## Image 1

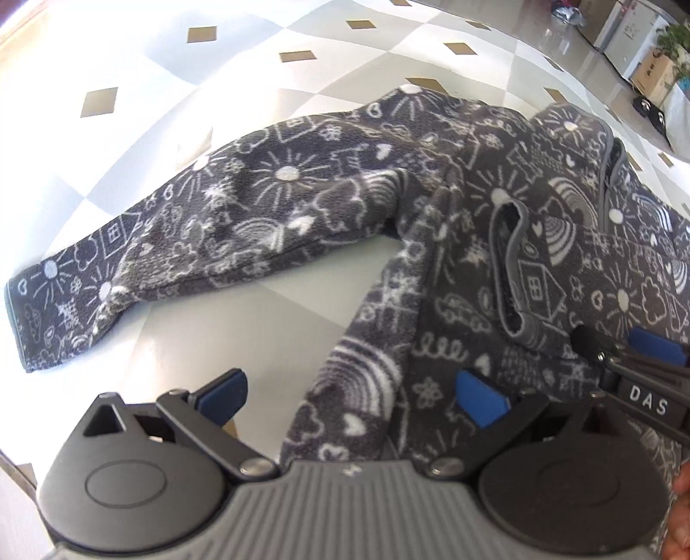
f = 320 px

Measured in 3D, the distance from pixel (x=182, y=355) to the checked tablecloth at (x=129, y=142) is 253 millimeters.
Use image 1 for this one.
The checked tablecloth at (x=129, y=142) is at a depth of 251 millimeters.
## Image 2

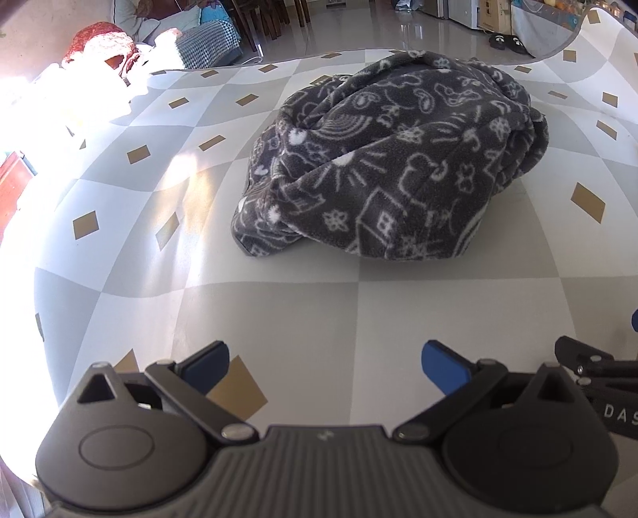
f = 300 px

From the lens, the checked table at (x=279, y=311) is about 220 millimeters away.
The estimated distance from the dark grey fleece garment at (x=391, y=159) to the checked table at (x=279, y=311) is 133 millimeters.
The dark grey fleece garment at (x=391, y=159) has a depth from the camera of 162 millimeters.
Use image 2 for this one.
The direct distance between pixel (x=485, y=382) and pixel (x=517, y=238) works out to 192 millimeters.
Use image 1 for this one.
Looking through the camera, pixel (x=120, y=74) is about 245 millimeters away.
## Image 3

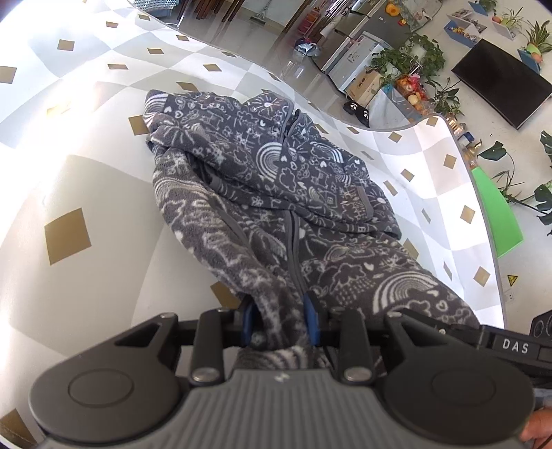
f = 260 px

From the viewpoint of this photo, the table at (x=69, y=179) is 188 millimeters away.
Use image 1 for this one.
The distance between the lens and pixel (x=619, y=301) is 189 millimeters.
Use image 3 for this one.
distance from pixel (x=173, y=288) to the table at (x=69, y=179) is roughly 159 millimeters
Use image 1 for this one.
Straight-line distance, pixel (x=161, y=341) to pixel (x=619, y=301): 327 millimeters.
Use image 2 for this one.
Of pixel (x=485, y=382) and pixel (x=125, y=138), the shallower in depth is pixel (x=485, y=382).
